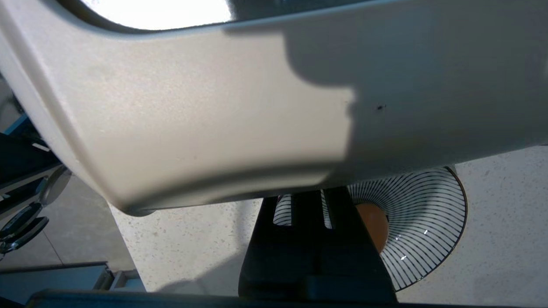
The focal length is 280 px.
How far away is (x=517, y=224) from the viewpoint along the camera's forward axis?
0.996 ft

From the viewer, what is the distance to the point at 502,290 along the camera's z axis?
35.8 centimetres

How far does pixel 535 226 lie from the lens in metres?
0.308

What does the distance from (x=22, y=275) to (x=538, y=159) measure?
84.65 inches

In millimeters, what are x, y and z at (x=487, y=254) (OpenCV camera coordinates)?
(248, 116, 322)

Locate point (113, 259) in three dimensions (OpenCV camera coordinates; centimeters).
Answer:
(-91.0, 59.6, 157.5)

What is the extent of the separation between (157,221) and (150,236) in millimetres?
23

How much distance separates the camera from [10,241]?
1.115 ft

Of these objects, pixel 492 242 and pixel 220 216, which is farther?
pixel 492 242

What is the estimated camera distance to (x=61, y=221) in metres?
1.455

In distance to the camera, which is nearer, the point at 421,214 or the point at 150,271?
the point at 421,214

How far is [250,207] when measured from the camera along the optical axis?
26.8 centimetres

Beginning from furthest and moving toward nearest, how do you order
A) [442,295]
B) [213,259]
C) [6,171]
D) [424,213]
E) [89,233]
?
[89,233], [6,171], [442,295], [213,259], [424,213]

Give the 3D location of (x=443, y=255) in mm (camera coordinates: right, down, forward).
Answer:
(166, 99, 272)

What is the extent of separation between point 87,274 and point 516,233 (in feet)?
6.080

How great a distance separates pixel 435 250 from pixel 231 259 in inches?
8.18

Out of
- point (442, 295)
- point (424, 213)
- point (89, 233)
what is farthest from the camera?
point (89, 233)

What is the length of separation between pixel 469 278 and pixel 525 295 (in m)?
0.098

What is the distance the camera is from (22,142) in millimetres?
678

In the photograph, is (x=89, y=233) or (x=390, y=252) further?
(x=89, y=233)

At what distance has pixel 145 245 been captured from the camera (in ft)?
0.934

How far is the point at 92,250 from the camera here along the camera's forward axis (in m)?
1.541

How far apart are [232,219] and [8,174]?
56.4 centimetres
